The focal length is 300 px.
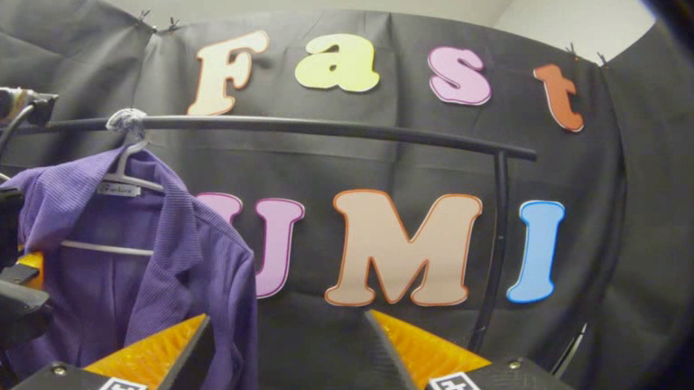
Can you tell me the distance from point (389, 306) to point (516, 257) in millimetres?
378

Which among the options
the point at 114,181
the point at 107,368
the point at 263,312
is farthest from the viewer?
the point at 263,312

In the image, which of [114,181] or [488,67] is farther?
[488,67]

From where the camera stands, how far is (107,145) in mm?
621

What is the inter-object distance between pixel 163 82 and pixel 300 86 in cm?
50.8

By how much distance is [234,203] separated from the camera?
0.68 metres

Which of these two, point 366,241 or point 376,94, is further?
point 376,94

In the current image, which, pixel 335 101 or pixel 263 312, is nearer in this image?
pixel 263 312

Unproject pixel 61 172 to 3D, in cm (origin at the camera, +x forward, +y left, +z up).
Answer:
(18.2, 28.3, 2.8)

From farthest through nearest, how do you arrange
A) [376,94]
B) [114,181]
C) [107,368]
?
[376,94] > [114,181] > [107,368]

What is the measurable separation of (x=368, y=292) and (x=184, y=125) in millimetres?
554

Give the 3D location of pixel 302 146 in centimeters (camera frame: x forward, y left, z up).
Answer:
(69.9, 10.7, 13.6)

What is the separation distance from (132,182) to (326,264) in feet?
1.57

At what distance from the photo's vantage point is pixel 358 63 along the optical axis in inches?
29.23

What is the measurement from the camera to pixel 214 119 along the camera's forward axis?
28.4cm

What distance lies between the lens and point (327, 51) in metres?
0.76

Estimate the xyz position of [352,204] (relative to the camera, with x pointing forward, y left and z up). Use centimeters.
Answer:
(64.0, -1.3, -2.4)

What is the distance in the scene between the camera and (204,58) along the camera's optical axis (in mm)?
776

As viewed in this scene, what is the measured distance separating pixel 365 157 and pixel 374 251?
0.25m

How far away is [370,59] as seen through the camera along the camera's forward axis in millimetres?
742

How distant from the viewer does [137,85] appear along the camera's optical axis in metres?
0.75

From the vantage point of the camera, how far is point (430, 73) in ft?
2.42

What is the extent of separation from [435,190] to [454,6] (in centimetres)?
81.8
